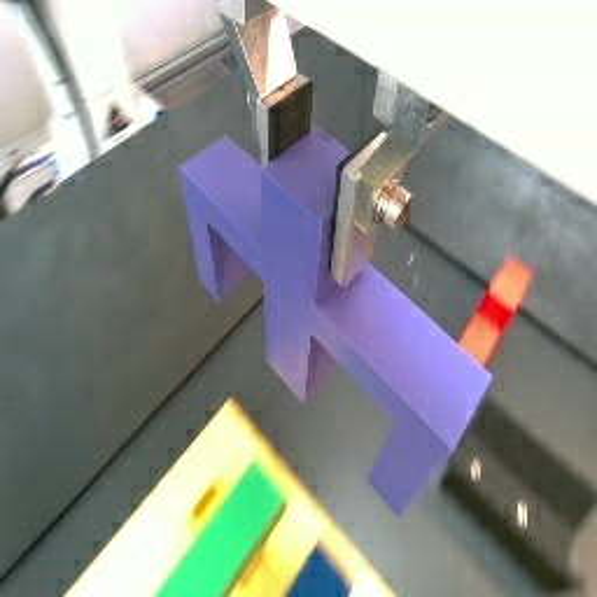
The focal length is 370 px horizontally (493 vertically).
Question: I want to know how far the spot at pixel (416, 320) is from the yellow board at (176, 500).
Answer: 26.8 cm

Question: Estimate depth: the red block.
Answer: 39.0 cm

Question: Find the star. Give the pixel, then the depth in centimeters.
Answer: There isn't a star in this view.

